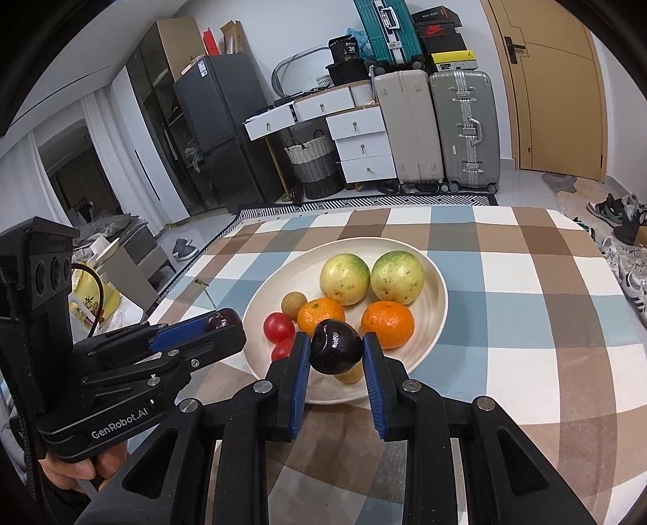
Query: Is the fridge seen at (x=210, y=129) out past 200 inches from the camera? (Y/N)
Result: N
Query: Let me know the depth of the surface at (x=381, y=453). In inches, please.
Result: 5.9
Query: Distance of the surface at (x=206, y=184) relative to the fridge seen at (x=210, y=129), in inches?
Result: 32.0
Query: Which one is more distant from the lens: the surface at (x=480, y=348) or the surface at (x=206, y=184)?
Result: surface at (x=206, y=184)
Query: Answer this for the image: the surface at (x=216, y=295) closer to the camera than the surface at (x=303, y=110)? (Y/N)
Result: Y
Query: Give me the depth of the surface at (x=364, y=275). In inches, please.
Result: 9.7
